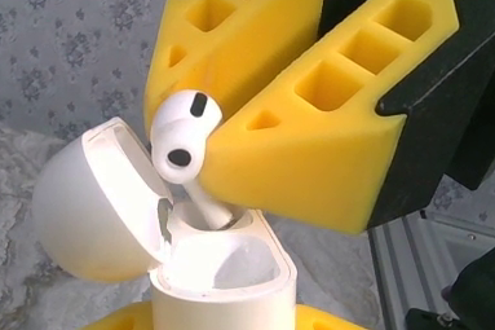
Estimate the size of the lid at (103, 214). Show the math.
Actual size ≈ 2.2 cm
Edges: (65, 148), (139, 275)
Size in pixels = √((139 - 65)² + (275 - 148)²) = 147 px
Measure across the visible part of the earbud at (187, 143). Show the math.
Actual size ≈ 2.0 cm
Edges: (181, 91), (194, 202)
Size in pixels = √((194 - 181)² + (202 - 91)²) = 112 px
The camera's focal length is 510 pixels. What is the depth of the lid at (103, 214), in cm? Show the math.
Depth = focal length · actual size / size in pixels = 510 · 2.2 / 147 = 7.6 cm
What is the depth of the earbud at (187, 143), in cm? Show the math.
Depth = focal length · actual size / size in pixels = 510 · 2.0 / 112 = 9.1 cm
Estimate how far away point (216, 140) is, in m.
0.084
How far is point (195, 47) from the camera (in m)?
0.104
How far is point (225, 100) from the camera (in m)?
0.108
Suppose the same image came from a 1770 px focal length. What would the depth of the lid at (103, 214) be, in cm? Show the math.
Depth = focal length · actual size / size in pixels = 1770 · 2.2 / 147 = 26.5 cm
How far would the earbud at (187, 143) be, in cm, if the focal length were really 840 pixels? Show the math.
Depth = focal length · actual size / size in pixels = 840 · 2.0 / 112 = 15.0 cm
